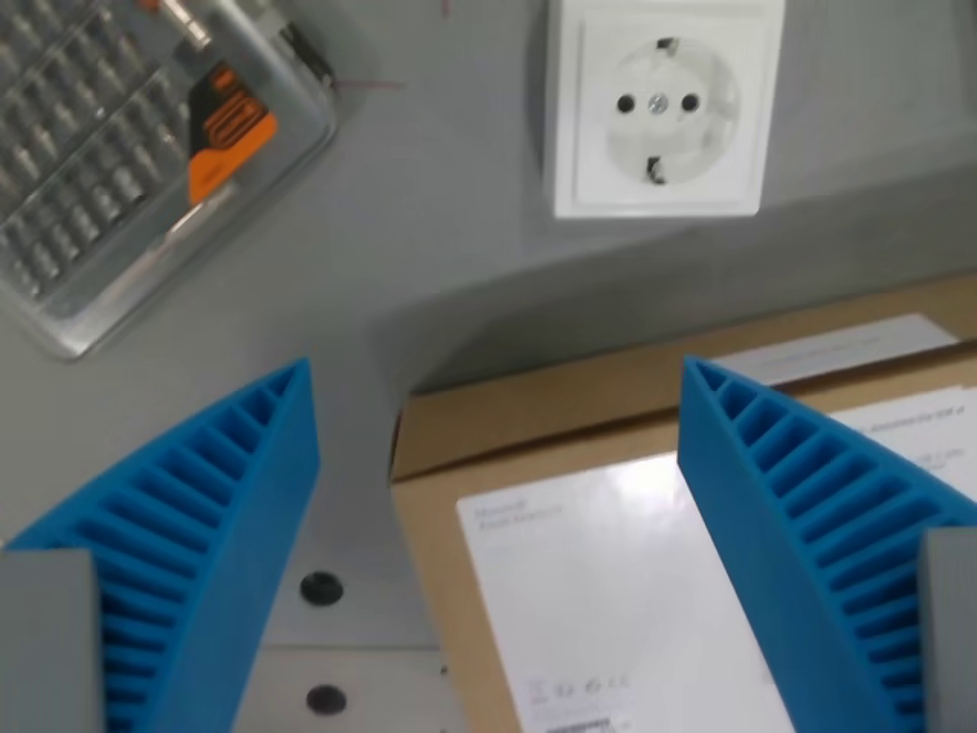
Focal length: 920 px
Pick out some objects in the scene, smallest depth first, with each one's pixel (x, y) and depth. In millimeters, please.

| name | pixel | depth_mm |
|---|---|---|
| white power socket | [655, 107] | 277 |
| screwdriver bit set | [135, 135] | 294 |
| cardboard box | [455, 445] | 305 |

